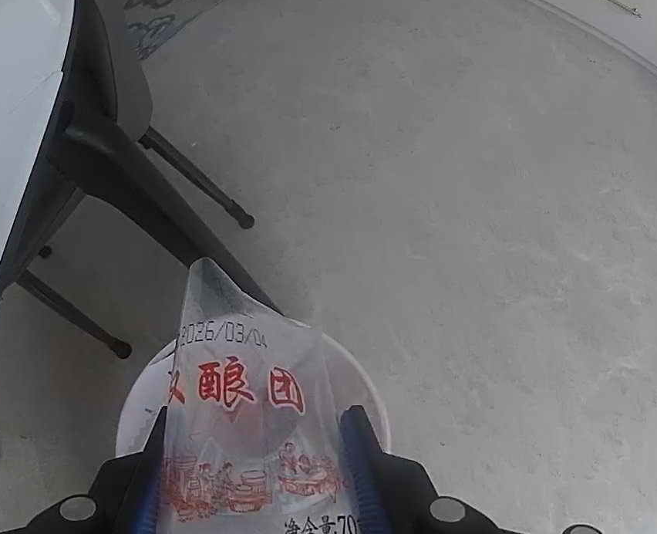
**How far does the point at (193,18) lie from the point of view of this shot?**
1.51 metres

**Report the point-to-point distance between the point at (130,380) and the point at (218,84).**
0.89 metres

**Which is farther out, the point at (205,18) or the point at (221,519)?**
the point at (205,18)

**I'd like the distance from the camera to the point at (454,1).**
1.39 metres

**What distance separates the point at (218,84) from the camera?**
1.32 metres

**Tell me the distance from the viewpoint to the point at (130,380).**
0.98 metres

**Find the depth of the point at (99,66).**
0.60 metres

